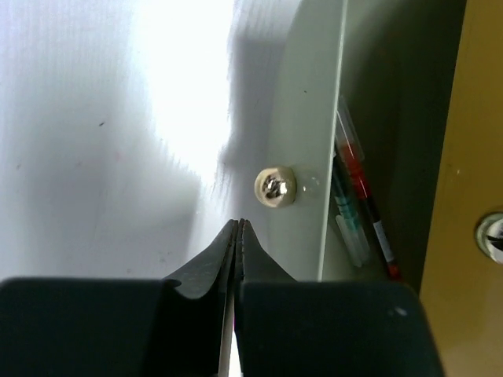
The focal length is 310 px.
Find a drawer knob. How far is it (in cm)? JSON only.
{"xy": [276, 187], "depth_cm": 15.3}
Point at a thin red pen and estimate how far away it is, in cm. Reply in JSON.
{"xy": [357, 176], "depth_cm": 18.9}
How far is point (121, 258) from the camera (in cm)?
20.2
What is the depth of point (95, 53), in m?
0.17
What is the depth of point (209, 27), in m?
0.18
